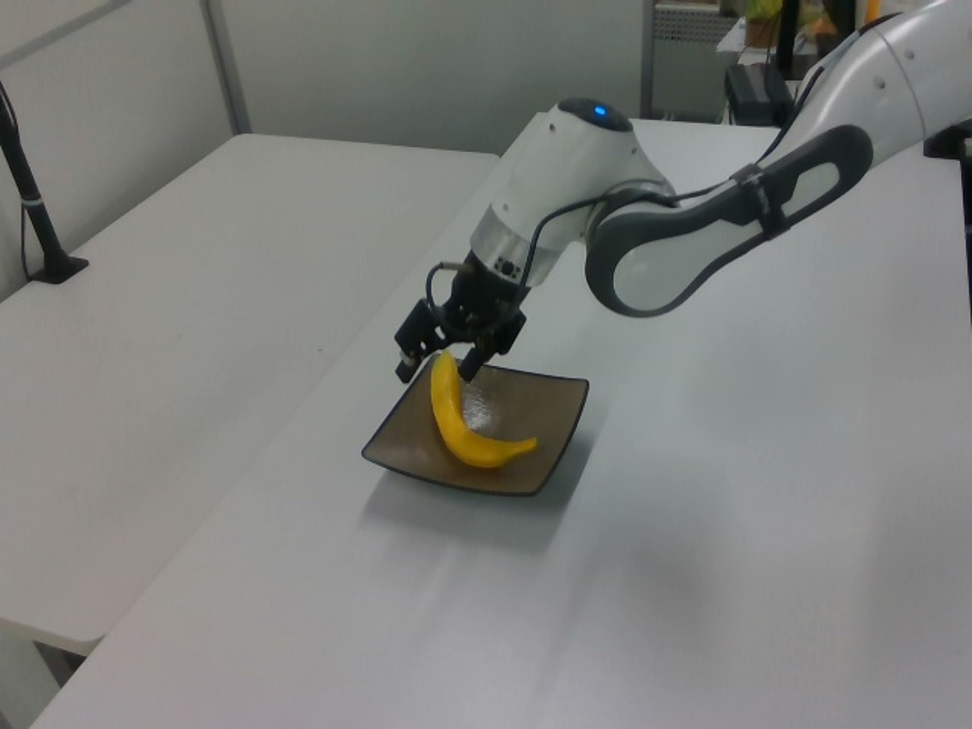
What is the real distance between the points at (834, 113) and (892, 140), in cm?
6.2
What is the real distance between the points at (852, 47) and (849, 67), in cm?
2.4
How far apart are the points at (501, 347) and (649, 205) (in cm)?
27.6
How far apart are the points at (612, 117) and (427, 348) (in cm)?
29.8
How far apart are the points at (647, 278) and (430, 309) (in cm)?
23.6
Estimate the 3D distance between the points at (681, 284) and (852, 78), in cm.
22.2
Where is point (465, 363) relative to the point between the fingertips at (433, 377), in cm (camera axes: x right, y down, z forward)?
3.5, -1.5, 2.5
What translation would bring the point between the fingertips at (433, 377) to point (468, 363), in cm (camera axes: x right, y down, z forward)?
3.8, -1.5, 2.1
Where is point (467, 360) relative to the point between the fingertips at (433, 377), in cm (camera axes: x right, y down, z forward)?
3.7, -1.9, 2.3
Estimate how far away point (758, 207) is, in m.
0.781
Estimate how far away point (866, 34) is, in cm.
79.8
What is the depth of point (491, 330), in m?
0.982
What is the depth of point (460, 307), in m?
0.938
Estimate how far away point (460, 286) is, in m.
0.934
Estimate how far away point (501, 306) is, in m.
0.929
